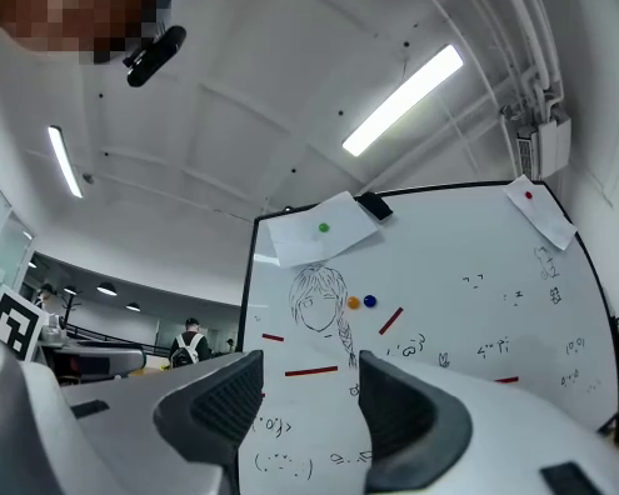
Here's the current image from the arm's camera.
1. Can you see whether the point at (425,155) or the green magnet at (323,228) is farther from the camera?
the point at (425,155)
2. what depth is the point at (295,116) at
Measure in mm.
1996 millimetres
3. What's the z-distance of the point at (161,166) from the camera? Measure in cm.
229.2 centimetres
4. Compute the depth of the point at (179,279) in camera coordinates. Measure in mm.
3153 millimetres
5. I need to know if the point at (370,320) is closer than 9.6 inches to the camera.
nope
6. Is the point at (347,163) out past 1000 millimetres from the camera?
yep
